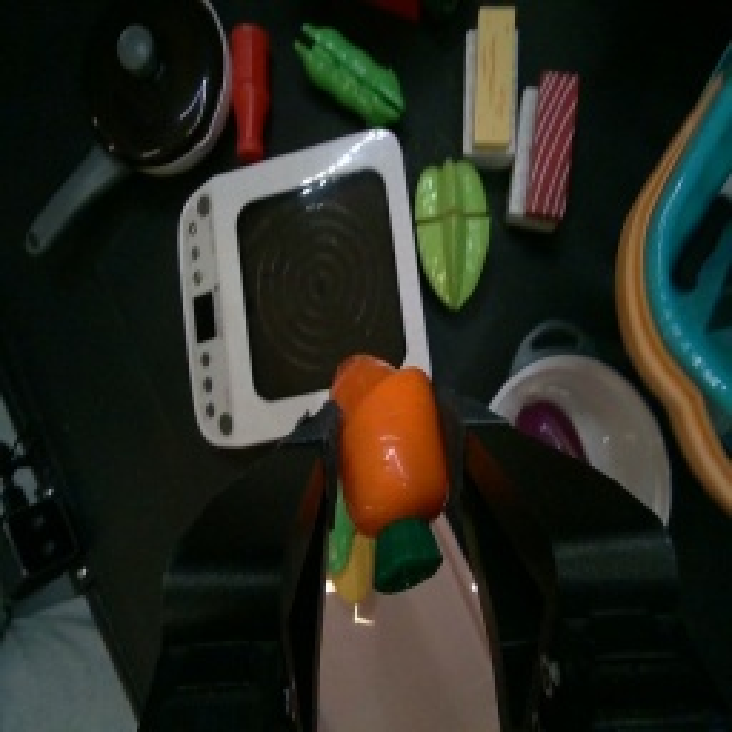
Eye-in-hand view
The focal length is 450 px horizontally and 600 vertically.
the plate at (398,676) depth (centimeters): 32.1
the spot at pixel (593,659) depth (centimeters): 6.8
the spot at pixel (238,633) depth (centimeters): 7.1
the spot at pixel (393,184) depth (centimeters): 33.2
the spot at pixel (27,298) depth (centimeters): 37.9
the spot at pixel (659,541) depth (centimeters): 7.2
